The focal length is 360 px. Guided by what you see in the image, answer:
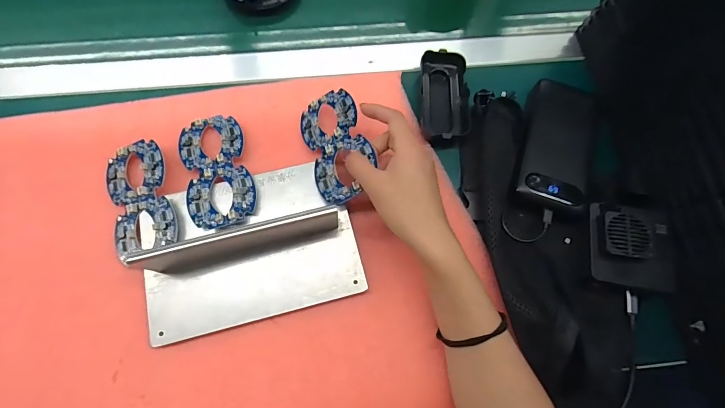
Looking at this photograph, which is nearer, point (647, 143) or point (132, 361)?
point (132, 361)

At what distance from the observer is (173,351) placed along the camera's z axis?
0.313 meters

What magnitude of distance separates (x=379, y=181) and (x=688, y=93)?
298mm

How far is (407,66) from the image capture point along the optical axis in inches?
16.72

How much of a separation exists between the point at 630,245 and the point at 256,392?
14.32 inches

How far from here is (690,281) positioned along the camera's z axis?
13.92 inches

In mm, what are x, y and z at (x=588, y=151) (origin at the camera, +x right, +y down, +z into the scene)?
(248, -58, 403)

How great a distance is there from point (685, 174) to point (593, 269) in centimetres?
12.3

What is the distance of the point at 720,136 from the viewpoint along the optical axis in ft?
1.036

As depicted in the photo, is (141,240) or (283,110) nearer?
(141,240)

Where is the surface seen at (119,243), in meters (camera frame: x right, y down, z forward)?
(-0.235, 0.038, 0.334)

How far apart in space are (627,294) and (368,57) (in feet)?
1.223

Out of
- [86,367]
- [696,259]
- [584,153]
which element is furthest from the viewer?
[584,153]

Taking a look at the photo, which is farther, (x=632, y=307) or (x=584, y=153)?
(x=584, y=153)

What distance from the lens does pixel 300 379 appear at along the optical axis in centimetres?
32.1

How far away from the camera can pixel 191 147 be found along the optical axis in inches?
14.39

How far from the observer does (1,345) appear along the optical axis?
12.03 inches

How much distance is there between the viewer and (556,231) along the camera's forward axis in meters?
0.378

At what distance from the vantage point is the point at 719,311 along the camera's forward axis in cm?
32.8

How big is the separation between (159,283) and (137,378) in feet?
0.270

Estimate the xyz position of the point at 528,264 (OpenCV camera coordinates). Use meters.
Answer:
(0.159, 0.058, 0.351)

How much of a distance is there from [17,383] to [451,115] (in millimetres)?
494

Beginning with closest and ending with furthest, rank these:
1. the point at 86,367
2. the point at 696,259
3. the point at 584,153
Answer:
1. the point at 86,367
2. the point at 696,259
3. the point at 584,153
